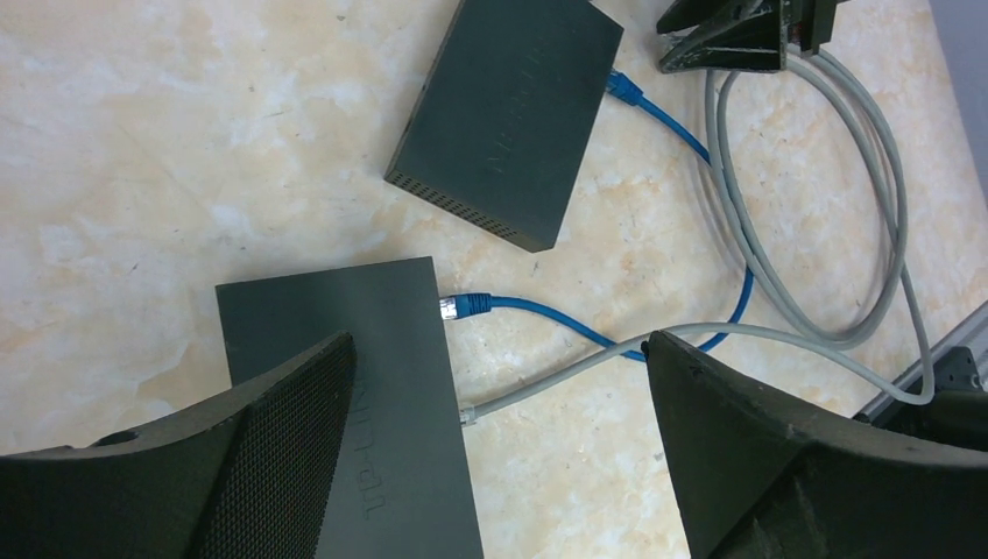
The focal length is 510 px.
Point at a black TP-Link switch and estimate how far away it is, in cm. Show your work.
Location: (492, 146)
Opposite edges: (431, 71), (587, 138)
Span in pixels = sqrt((587 - 431)^2 + (138 - 71)^2) = 170 px
Physical span ≈ 10.0 cm
Distance from the camera = focal length * physical span / span in pixels = 510 * 10.0 / 170 = 30.0 cm
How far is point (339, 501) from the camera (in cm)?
22.9
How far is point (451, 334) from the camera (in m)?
0.285
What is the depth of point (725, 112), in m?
0.375
